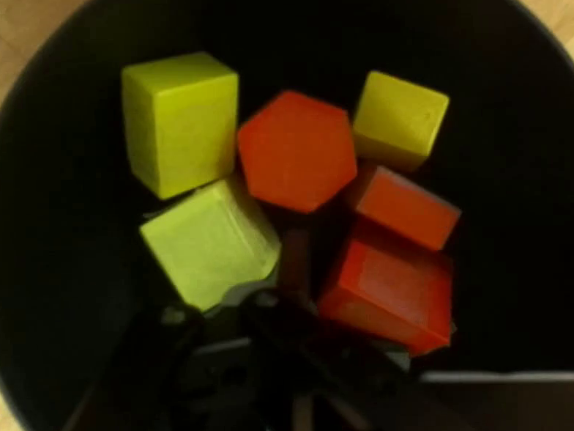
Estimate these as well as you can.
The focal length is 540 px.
What's the depth of the tilted red block at (394, 292) in this frame (inches)? Roughly is fine.
Answer:
I'd say 7 inches.
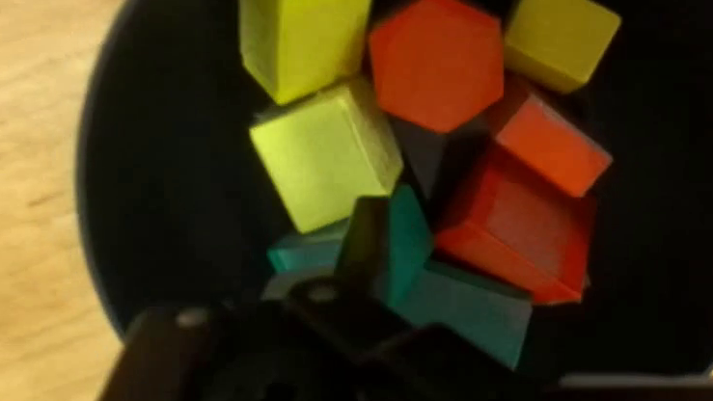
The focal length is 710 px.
What's the depth of the green blocks at (468, 309) in this frame (inches)? Roughly is fine.
Answer:
I'd say 8 inches.
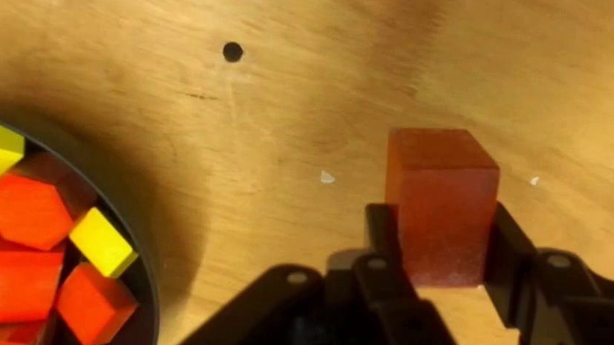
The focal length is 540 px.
What's the depth of the red block at (446, 226) in this frame (inches)? Roughly is fine.
Answer:
I'd say 6 inches.
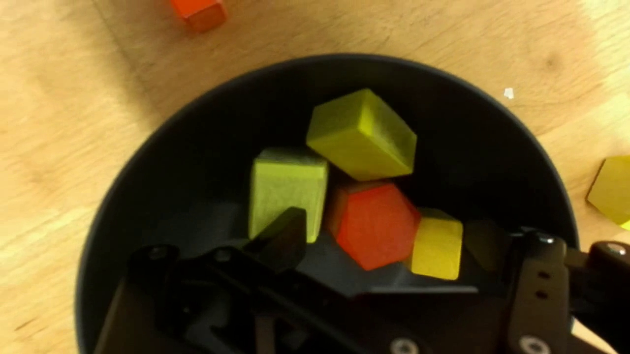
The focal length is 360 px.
What's the depth of the pale yellow block at (283, 190) in this frame (inches)? Roughly is fine.
Answer:
I'd say 6 inches.
